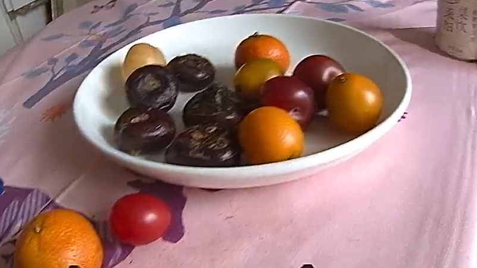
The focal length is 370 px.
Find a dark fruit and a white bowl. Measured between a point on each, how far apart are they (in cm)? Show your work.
Dark fruit: pixel (152, 85), depth ≈ 26.8 cm
White bowl: pixel (99, 98), depth ≈ 28.9 cm
Gap in the image plane ≈ 4.6 cm
Depth gap = 28.9 - 26.8 = 2.1 cm
Distance = √(gap in the image plane² + depth gap²) = √(4.6² + 2.1²) = 5.1 cm
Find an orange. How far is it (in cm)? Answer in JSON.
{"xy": [57, 240], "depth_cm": 16.4}
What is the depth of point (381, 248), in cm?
16.7
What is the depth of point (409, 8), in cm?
40.8
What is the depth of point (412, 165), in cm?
20.4
